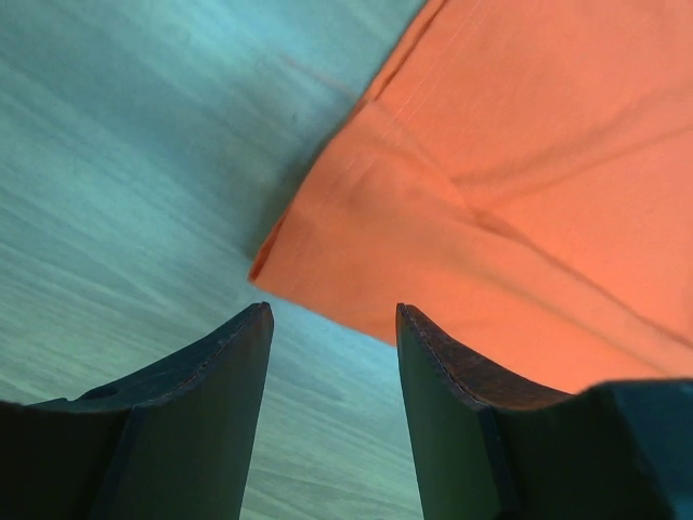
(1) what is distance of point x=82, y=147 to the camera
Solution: 0.168 m.
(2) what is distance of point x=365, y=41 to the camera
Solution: 0.176 m.
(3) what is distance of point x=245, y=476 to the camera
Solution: 0.113 m.
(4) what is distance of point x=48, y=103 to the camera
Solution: 0.160 m.
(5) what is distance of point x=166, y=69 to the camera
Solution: 0.165 m.
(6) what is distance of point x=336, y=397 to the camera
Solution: 0.240 m.
